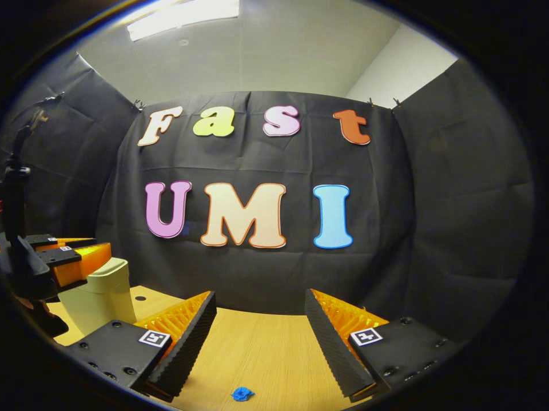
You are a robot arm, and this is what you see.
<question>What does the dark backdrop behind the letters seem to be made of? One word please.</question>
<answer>Fabric</answer>
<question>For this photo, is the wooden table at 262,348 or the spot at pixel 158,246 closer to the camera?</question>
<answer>The wooden table at 262,348</answer>
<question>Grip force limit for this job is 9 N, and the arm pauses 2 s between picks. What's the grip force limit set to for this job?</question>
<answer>9 N</answer>
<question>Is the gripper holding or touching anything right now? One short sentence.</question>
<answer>No, the jaws are open with nothing between them.</answer>
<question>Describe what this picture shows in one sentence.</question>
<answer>A fisheye view past two open black and orange gripper fingers shows a light wooden table with a small blue item on it, a pale bin-like container at the left, and a black backdrop with colourful letters reading "Fast UMI".</answer>
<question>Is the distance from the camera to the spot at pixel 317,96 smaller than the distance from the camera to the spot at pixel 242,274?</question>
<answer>No</answer>
